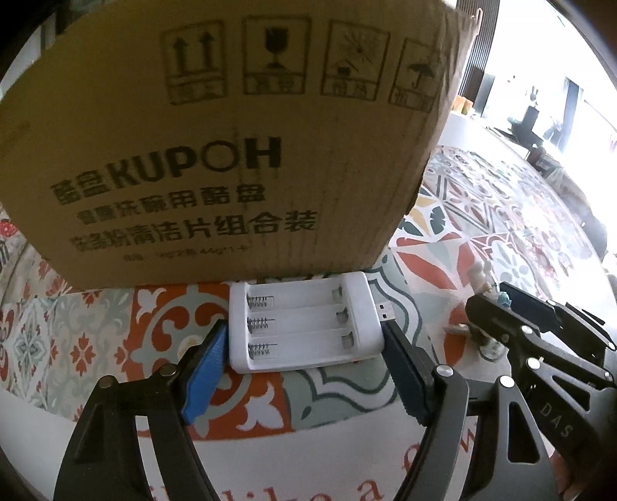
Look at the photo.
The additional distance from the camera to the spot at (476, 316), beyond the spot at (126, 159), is fifty-three millimetres.
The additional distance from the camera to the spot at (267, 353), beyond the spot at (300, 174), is twenty-five millimetres.
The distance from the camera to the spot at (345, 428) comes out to ninety-seven millimetres.
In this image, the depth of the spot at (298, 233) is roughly one hundred nine millimetres.
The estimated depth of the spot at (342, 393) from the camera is one hundred eight millimetres.
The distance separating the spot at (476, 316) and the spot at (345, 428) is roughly ninety-eight millimetres.
